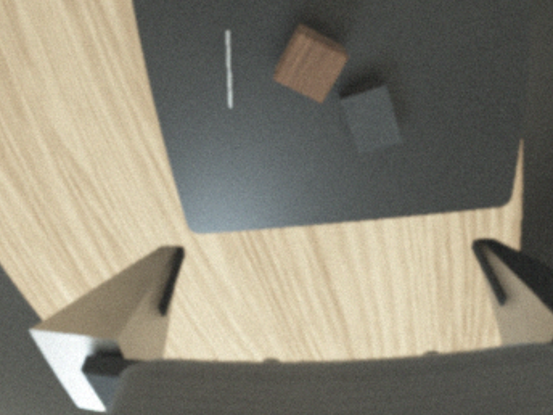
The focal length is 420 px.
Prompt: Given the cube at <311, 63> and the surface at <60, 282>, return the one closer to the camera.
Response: The cube at <311, 63> is in front.

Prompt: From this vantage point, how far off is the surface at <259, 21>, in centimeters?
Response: Depth: 36.1 cm.

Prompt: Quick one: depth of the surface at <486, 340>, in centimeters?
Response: I'd say 58.6 cm.

